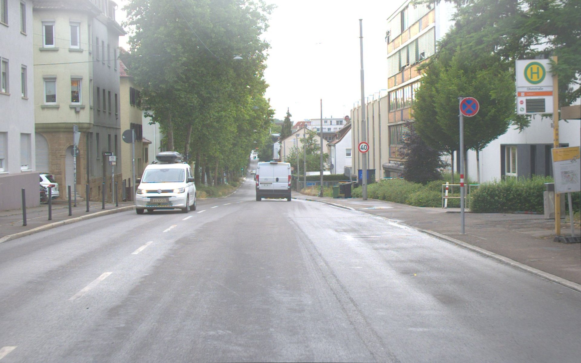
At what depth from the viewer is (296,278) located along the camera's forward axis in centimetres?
1409

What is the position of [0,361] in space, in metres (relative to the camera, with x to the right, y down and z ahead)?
(-2.31, 1.46, 8.33)

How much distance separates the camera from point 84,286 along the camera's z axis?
13.7 m

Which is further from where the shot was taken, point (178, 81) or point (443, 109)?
point (178, 81)

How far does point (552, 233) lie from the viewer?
864 inches

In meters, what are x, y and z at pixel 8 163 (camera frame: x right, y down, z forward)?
(-11.32, -0.56, 41.86)

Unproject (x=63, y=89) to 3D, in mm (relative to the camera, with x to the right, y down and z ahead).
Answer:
(-12859, -5033, 59264)

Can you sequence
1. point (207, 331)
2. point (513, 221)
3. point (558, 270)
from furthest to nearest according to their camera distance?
point (513, 221)
point (558, 270)
point (207, 331)

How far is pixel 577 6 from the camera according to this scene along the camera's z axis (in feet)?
67.7

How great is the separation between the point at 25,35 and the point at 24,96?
2.65 m

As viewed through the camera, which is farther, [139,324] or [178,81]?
[178,81]

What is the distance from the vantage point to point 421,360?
826 cm

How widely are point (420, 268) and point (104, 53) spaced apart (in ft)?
172

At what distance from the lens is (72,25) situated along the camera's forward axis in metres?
59.0

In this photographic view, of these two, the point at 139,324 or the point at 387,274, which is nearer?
the point at 139,324

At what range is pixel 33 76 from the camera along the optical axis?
46.2 metres

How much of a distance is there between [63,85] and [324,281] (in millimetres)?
47708

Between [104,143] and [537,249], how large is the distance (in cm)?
4927

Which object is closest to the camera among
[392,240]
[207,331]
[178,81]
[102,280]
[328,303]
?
[207,331]

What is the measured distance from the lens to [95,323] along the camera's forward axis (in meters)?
10.2

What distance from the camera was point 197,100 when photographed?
2382 inches

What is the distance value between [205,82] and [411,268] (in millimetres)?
45853

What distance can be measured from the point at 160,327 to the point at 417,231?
634 inches
